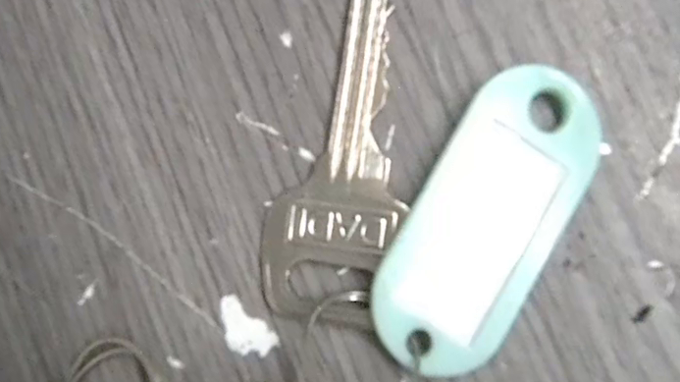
Q1. If you cropped inward from the right edge of this photo, which would be cut off first, the pale green translucent oval tag at <520, 159> or the key at <330, 224>?
A1. the pale green translucent oval tag

Q2. The pale green translucent oval tag at <520, 159> is not as close as the key at <330, 224> to which side edge of the photo, right or left?
A2. left

